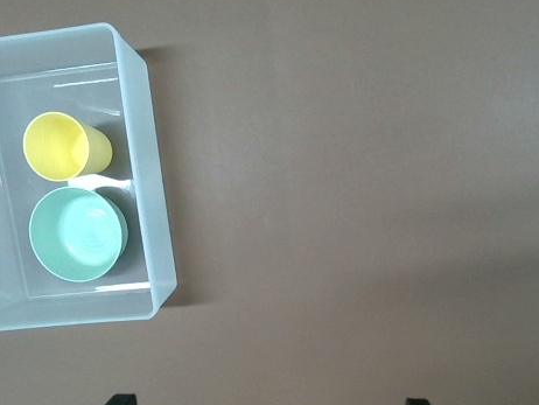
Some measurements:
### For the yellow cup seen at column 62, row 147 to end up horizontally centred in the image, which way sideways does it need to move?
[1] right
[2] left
1

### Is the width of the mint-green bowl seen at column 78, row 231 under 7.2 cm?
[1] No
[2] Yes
1

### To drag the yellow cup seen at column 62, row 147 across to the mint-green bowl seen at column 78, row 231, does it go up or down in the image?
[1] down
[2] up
1

